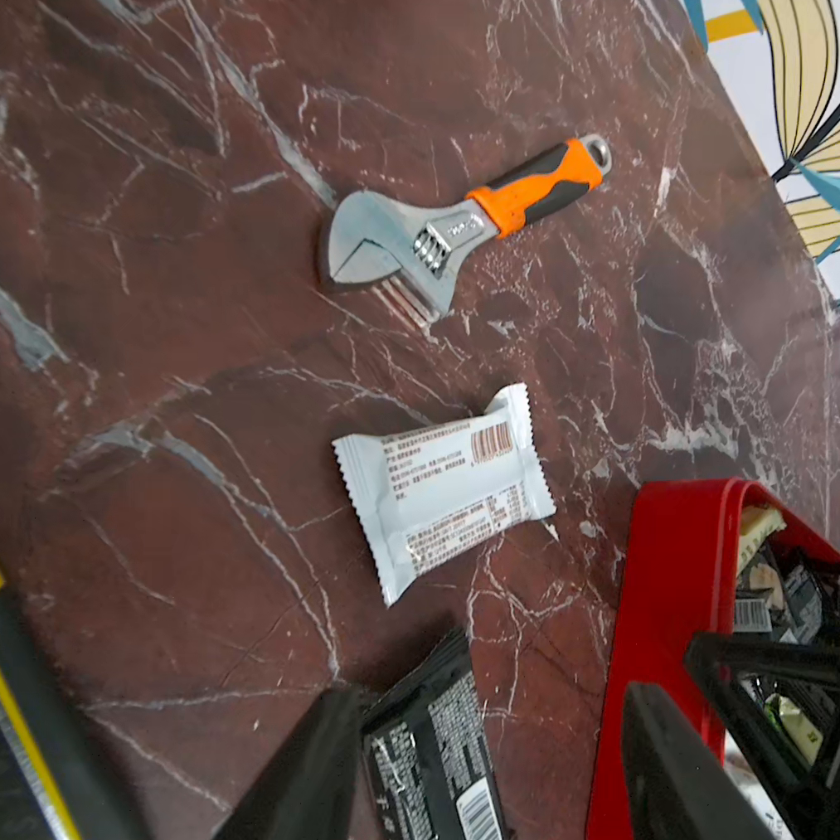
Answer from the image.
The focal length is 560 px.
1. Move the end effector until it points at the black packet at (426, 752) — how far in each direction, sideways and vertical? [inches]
Left by 0.8 inches and down by 4.1 inches.
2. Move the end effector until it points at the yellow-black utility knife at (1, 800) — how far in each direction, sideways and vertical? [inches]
Left by 4.3 inches and down by 1.8 inches.
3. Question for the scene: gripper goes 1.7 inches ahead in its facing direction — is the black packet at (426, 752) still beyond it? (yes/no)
Yes.
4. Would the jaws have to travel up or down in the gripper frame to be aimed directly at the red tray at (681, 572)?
Down.
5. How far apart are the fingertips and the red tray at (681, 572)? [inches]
8.0 inches.
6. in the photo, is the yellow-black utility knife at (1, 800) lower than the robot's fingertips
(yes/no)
Yes.
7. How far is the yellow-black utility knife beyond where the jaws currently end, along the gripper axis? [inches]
0.4 inches.
